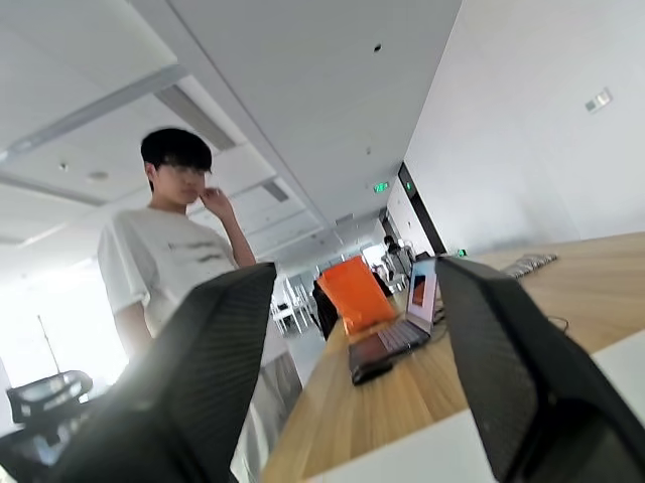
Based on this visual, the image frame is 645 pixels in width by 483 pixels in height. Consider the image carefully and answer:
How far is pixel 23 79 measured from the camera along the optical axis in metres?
1.337

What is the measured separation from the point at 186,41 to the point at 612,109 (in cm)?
188.6

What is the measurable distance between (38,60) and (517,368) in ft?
6.604

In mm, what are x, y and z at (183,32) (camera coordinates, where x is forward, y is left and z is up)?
(1392, 689, 1031)

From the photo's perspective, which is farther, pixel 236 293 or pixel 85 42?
pixel 85 42

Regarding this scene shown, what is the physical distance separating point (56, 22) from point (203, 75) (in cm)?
60.4

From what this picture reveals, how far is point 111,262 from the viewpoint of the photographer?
33.40 inches

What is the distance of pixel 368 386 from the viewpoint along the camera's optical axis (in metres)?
0.641

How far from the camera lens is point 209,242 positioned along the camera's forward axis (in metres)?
0.951

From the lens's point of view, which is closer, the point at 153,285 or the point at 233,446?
the point at 233,446

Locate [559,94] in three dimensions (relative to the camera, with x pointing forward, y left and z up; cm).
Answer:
(142.4, -105.5, 76.9)

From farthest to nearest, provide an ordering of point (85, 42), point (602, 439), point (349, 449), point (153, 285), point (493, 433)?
point (85, 42), point (153, 285), point (349, 449), point (493, 433), point (602, 439)

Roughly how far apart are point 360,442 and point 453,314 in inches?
17.38

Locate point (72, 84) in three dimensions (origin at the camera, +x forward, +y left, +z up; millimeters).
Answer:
(1448, 1259, 834)

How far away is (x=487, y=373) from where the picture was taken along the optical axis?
6.8 cm

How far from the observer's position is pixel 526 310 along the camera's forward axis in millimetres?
61

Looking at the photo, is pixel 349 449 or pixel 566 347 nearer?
pixel 566 347

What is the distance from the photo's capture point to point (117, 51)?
4.592 feet

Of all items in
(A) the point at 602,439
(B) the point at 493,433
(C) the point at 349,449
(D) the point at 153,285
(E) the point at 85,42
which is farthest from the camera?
(E) the point at 85,42

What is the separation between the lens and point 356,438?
461 mm

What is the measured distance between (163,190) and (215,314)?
1027mm

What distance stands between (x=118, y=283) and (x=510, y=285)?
39.26 inches

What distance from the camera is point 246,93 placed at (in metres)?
1.815
